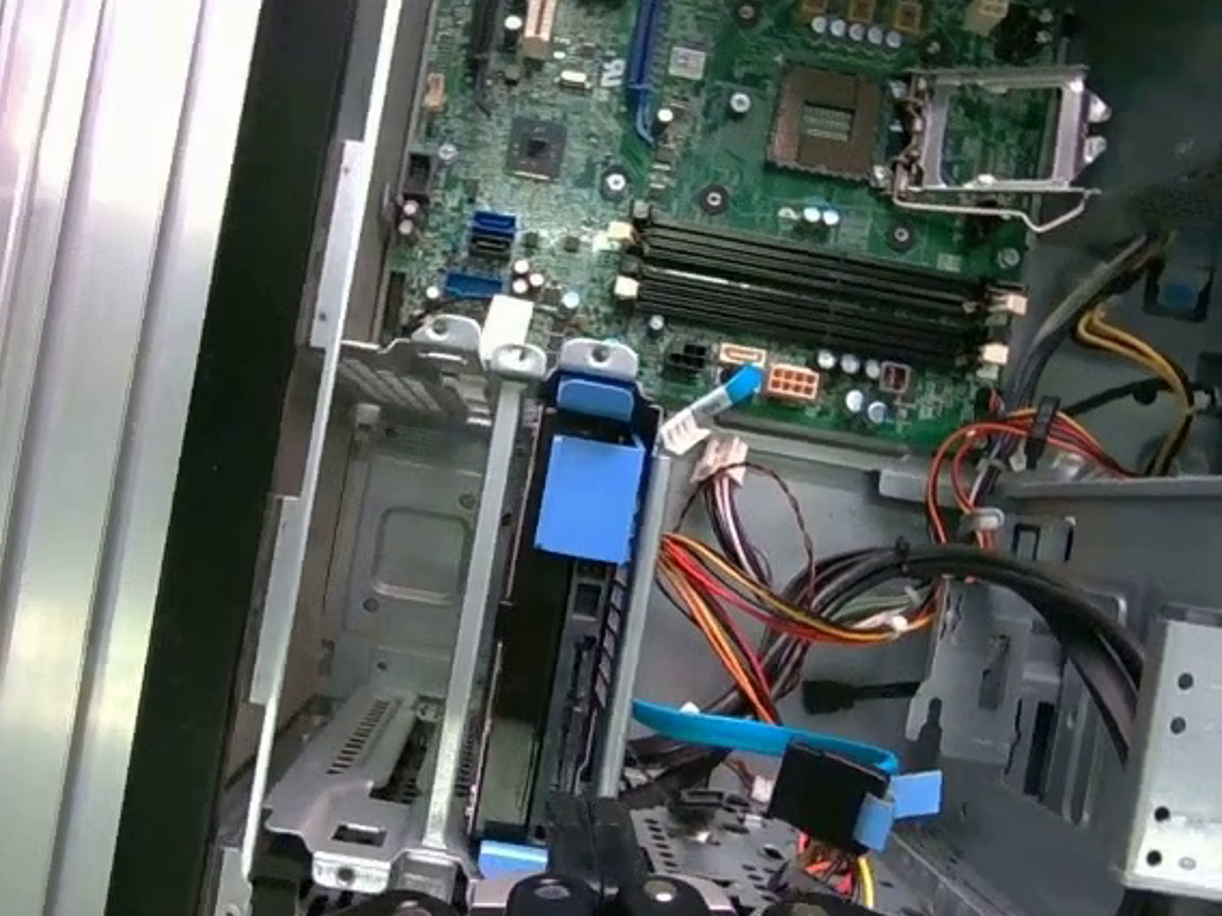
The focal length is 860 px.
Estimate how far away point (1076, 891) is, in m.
0.253
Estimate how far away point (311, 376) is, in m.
0.183
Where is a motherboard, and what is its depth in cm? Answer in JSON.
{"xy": [779, 173], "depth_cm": 33.5}
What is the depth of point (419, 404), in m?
0.316
